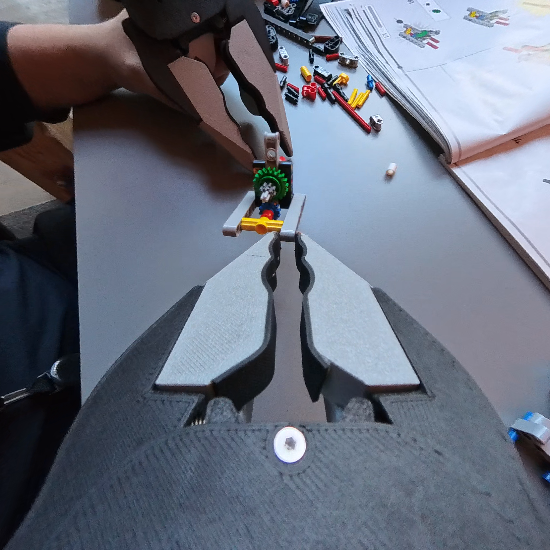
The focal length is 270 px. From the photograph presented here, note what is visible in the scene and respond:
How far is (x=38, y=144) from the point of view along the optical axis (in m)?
0.825

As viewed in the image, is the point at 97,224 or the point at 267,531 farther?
the point at 97,224

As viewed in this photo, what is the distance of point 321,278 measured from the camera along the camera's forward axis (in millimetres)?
99

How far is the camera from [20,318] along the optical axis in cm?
24.7

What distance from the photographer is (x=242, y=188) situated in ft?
0.793

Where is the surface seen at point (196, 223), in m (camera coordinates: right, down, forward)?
(-0.067, -0.046, 0.235)

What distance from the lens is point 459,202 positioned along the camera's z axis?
0.710 feet

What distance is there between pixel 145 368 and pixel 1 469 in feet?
0.772

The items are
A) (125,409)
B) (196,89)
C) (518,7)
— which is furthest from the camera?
(518,7)

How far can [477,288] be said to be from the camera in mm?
193

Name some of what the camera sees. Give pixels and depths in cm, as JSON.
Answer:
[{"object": "small gear assembly", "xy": [270, 198], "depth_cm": 15.4}]

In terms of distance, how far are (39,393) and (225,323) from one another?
0.764 feet

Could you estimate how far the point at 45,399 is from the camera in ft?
0.750

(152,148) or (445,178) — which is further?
(152,148)

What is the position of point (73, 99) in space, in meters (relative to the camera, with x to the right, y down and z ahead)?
(-0.212, -0.187, 0.285)

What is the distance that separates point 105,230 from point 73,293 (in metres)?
0.119

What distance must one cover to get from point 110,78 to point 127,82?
27mm

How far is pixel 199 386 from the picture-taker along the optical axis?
2.61 inches
